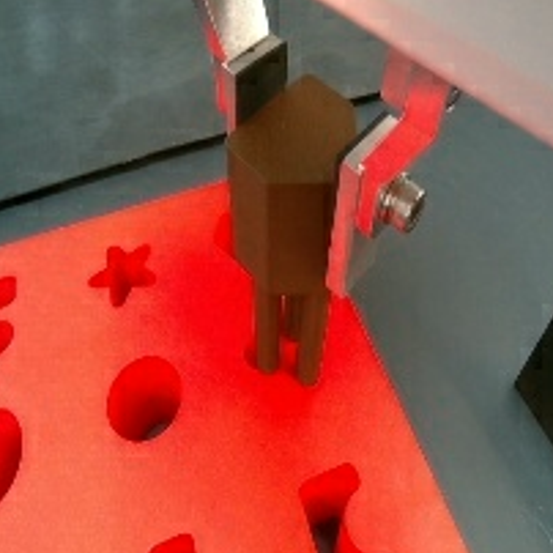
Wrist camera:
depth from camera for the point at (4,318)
About 22.5 cm

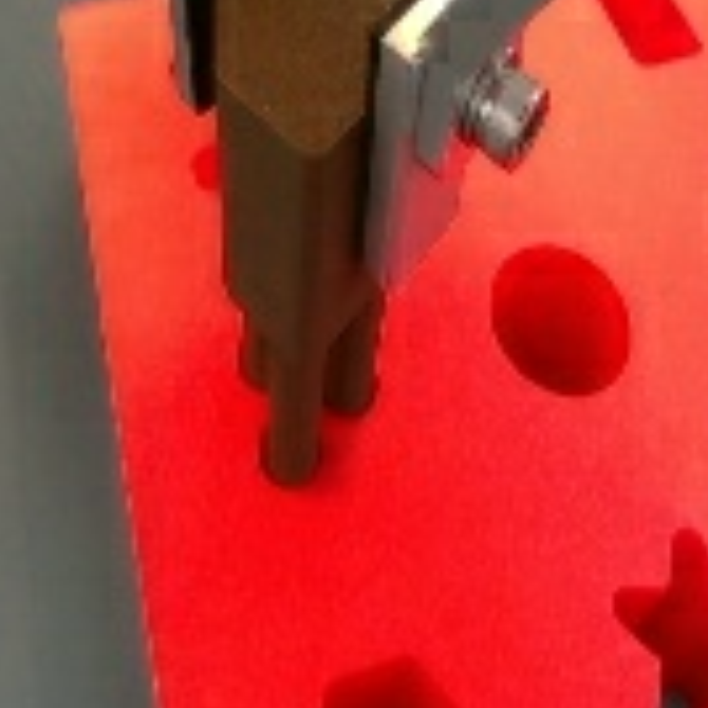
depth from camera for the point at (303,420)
About 17.1 cm

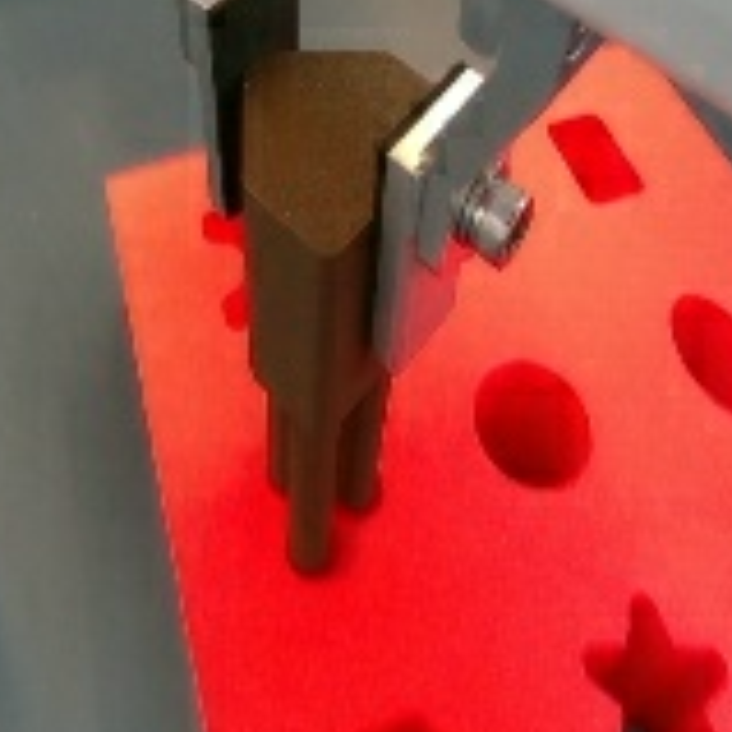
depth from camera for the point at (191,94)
About 36.4 cm

